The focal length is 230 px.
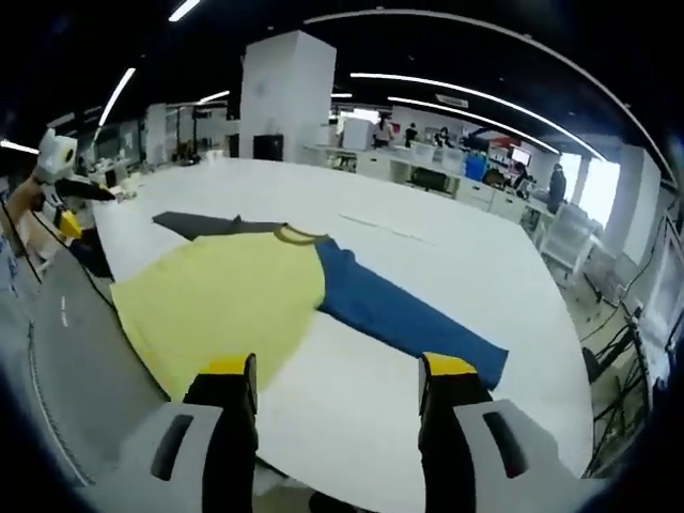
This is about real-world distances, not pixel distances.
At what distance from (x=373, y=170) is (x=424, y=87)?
413.4 cm

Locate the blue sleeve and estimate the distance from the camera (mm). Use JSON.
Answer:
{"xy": [406, 321], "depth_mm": 326}

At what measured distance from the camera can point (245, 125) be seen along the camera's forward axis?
280.5 centimetres

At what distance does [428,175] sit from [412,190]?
2348 mm

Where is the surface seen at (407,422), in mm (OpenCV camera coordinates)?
(77, 182, 192)

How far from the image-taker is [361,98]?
5.442 metres

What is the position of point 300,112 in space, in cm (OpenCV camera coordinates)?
(-50.4, -197.9, 260.9)

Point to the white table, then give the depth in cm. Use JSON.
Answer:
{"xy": [428, 246], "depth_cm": 55.2}

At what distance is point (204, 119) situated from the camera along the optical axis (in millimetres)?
4470

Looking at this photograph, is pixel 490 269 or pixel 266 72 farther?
pixel 266 72

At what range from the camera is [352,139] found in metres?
2.377

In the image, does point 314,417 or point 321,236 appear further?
point 321,236

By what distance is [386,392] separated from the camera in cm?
22.6

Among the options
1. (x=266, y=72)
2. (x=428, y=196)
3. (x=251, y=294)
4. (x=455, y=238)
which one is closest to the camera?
(x=251, y=294)

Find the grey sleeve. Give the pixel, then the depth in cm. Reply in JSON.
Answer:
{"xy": [198, 224], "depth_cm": 53.6}

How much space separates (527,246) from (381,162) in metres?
1.954

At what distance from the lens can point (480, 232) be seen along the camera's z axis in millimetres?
690

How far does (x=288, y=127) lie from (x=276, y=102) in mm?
453

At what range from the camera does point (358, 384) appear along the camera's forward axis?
0.773 ft

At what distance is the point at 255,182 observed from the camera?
91.9cm
